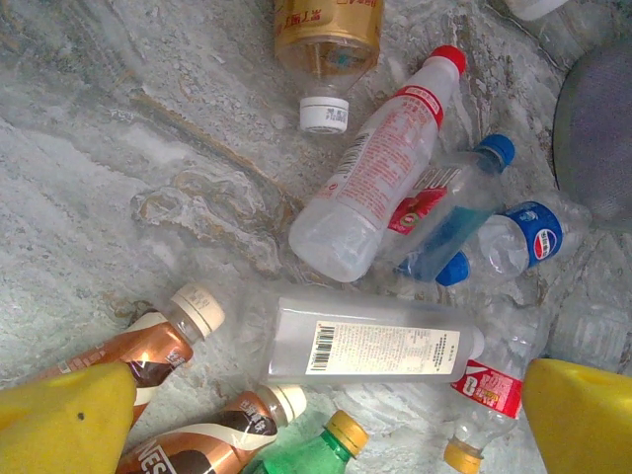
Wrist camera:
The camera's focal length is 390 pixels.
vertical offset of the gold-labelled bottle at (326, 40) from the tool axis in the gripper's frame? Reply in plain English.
In the tool frame, the vertical correction needed to align with the gold-labelled bottle at (326, 40) is 7.8 cm up.

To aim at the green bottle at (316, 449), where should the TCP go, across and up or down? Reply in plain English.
To line the gripper up with the green bottle at (316, 449), it should move 0.6 cm left and 17.7 cm down.

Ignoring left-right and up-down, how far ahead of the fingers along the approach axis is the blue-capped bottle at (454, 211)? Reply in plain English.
The approach depth from the fingertips to the blue-capped bottle at (454, 211) is about 19.4 cm.

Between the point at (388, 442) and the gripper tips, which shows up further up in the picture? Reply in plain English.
The gripper tips are further up in the picture.

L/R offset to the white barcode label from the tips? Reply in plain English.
With respect to the gripper tips, the lateral displacement of the white barcode label is 3.3 cm right.

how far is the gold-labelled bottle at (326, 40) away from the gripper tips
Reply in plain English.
The gold-labelled bottle at (326, 40) is located 19.0 cm from the end effector's fingertips.

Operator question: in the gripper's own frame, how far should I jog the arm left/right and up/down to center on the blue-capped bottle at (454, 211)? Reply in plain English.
The in-plane displacement from the gripper axis to the blue-capped bottle at (454, 211) amounts to 9.4 cm right and 3.2 cm down.

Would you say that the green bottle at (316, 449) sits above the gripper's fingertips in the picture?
No.

